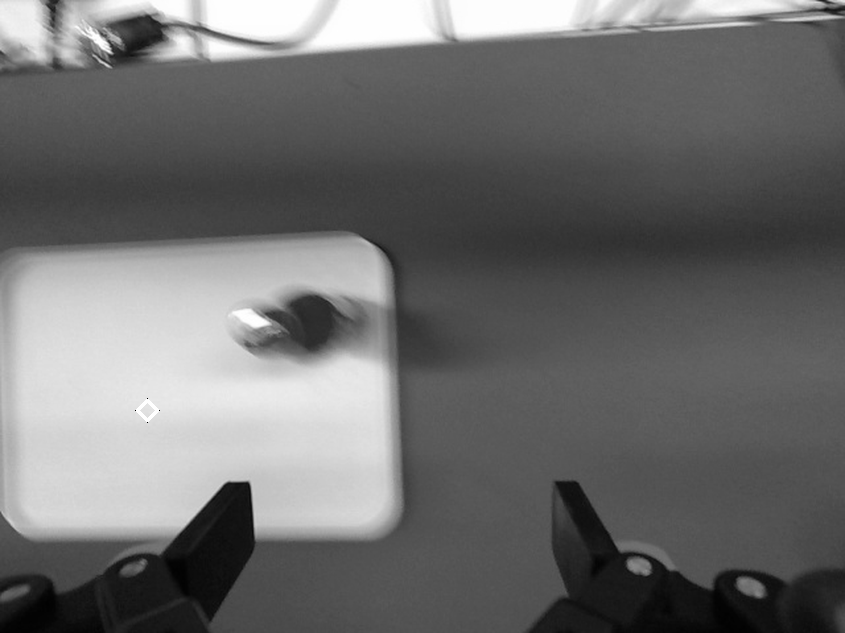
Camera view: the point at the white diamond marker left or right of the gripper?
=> left
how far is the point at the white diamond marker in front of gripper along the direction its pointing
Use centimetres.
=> 30.9
